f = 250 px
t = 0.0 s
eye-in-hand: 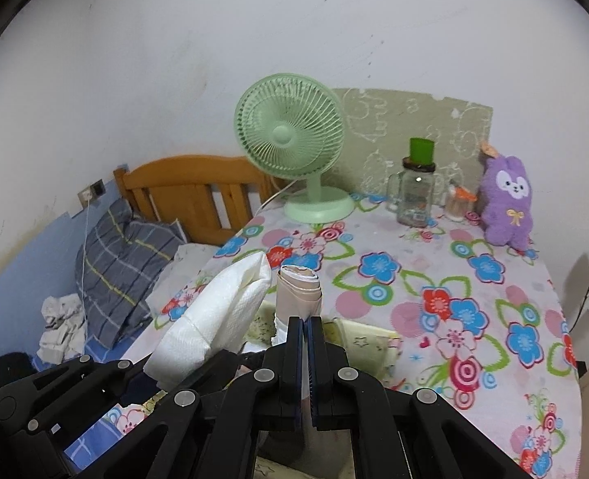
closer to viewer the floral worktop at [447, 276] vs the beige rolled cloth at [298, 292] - The beige rolled cloth.
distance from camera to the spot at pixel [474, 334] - 27 cm.
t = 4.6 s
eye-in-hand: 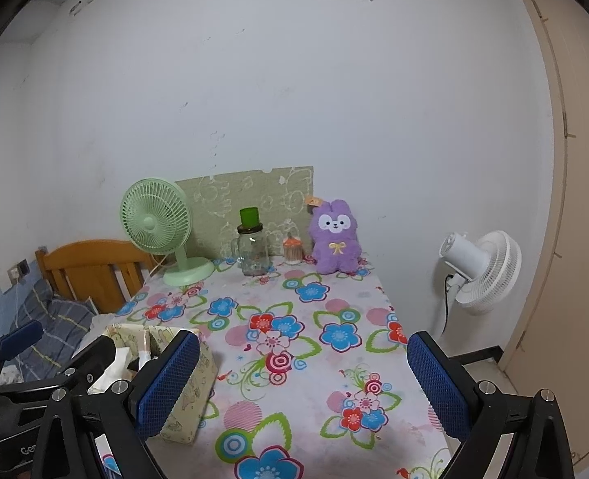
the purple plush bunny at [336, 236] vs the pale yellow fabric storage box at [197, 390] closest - The pale yellow fabric storage box.
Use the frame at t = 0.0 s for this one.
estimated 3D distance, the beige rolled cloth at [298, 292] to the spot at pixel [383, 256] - 36 cm.
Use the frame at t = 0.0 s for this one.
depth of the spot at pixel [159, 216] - 108 cm.
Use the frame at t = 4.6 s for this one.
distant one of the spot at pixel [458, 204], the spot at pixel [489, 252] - The spot at pixel [458, 204].
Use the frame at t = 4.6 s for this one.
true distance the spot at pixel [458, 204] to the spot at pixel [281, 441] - 87 cm.
